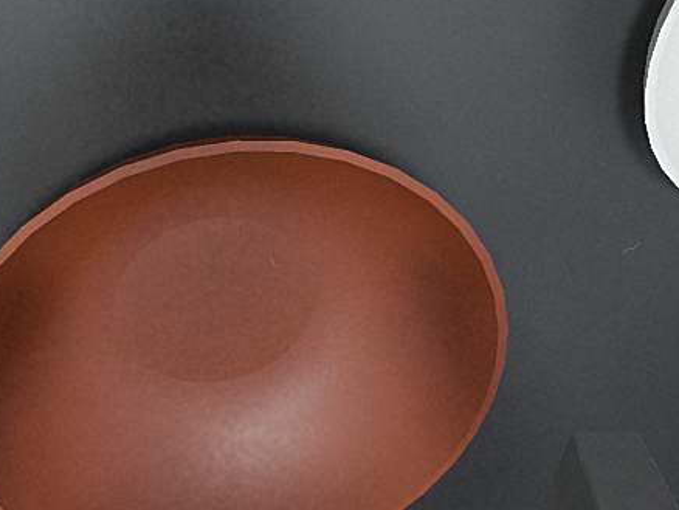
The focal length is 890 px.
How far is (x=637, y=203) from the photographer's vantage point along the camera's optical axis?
0.336 m

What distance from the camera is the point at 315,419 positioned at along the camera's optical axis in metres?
0.336

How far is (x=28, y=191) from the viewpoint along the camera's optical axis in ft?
0.891

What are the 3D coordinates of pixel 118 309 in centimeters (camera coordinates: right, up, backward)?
(-7.5, -1.9, -30.0)

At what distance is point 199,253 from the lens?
295 mm

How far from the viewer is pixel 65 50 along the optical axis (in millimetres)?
250

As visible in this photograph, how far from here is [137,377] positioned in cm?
31.7

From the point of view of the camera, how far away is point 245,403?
1.101ft

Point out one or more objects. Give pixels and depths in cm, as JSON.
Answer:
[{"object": "bowl", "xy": [222, 358], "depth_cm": 32.3}]

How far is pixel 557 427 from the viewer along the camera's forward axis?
0.395 meters

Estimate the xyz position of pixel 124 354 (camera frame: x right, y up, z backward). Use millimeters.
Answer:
(-76, -35, -311)
